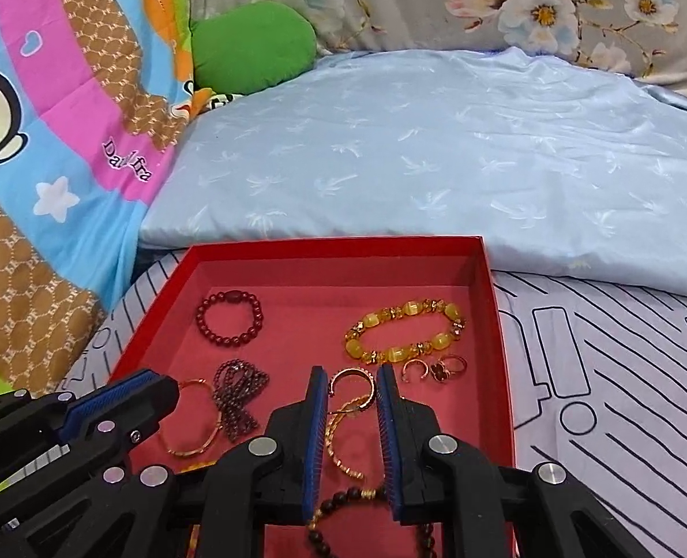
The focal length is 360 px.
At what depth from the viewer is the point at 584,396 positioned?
182 mm

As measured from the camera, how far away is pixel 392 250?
0.260 m

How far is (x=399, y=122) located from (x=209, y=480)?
0.484m

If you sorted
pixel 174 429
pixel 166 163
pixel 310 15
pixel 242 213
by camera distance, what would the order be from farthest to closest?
pixel 310 15, pixel 166 163, pixel 242 213, pixel 174 429

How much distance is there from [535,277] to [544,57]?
780 mm

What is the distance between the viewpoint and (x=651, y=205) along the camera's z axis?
0.869 ft

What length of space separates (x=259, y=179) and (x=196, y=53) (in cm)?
60.4

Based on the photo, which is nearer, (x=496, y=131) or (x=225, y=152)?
(x=496, y=131)

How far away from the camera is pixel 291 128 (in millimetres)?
498

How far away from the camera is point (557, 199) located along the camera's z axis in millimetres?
285

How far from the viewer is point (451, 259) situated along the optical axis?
0.255 meters

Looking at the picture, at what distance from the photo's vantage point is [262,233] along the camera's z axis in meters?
0.313

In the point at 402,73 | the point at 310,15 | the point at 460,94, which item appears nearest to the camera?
the point at 460,94

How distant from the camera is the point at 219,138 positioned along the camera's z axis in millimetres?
526

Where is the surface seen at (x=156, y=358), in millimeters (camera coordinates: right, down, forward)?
(-144, 60, 242)

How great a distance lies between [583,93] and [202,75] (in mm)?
851

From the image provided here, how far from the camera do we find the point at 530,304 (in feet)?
0.800

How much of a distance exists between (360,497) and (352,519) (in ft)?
0.043

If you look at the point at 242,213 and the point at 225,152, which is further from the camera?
the point at 225,152

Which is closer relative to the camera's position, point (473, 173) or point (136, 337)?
point (136, 337)

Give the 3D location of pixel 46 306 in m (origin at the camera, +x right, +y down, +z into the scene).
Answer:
(-0.339, 0.028, 0.302)

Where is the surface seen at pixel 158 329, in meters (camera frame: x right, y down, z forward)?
(-0.142, 0.037, 0.247)

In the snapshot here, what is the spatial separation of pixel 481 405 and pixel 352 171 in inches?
10.49
